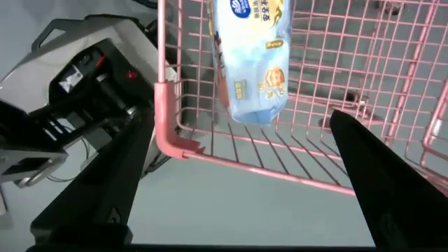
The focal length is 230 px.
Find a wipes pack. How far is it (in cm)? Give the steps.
Position in the image: (253, 59)
Edge pixels: (220, 62), (288, 62)
Size in the image = 288 - 220 = 68 px
True size ≈ 7.0 cm
Depth = focal length * true size / size in the image = 230 * 7.0 / 68 = 23.7 cm
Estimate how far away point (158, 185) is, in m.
1.091
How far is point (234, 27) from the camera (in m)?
0.224
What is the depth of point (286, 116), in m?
0.921
